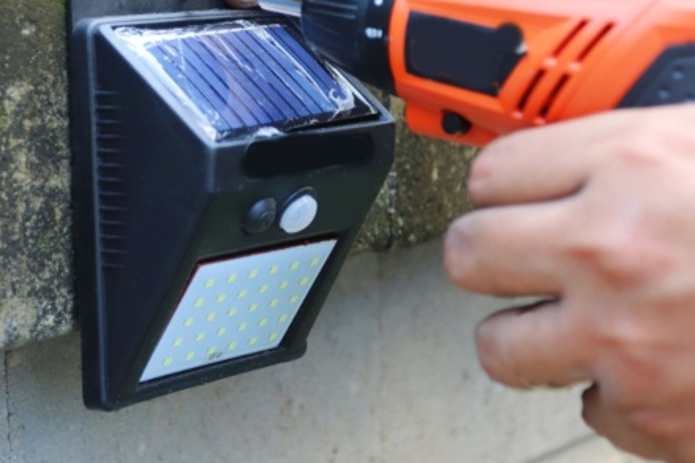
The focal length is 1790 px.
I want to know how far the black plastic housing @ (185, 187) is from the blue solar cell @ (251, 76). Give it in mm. approx. 46 millimeters
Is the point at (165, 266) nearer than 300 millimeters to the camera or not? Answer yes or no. no
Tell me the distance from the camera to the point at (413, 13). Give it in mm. approx. 503 millimeters
